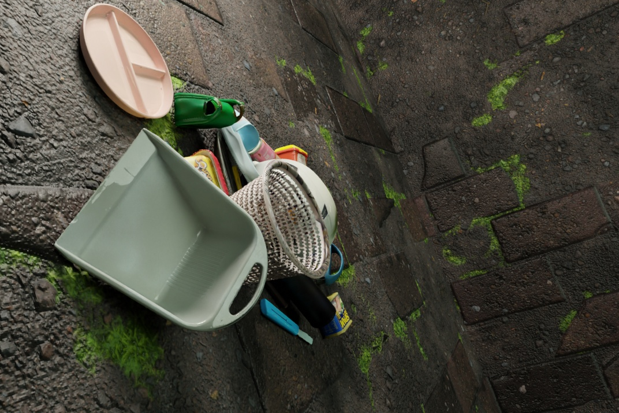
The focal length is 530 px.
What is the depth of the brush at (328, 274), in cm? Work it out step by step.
Opposite edges: (335, 244), (326, 284)
Real size across the line of sight ≈ 10.9 cm
Size in the image = √((335 - 326)² + (284 - 244)²) = 41 px
Depth = focal length × real size / size in the image = 530 × 10.9 / 41 = 140.9 cm
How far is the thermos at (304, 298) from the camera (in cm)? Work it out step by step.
Opposite edges: (282, 278), (320, 329)
Real size across the line of sight ≈ 13.7 cm
Size in the image = √((320 - 282)² + (329 - 278)²) = 64 px
Depth = focal length × real size / size in the image = 530 × 13.7 / 64 = 113.5 cm
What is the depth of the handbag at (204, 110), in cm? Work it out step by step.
Opposite edges: (173, 107), (243, 114)
Real size across the line of sight ≈ 14.3 cm
Size in the image = √((243 - 173)² + (114 - 107)²) = 70 px
Depth = focal length × real size / size in the image = 530 × 14.3 / 70 = 108.3 cm
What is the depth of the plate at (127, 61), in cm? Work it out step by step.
Opposite edges: (89, 8), (162, 117)
Real size across the line of sight ≈ 24.6 cm
Size in the image = √((162 - 89)² + (117 - 8)²) = 131 px
Depth = focal length × real size / size in the image = 530 × 24.6 / 131 = 99.5 cm
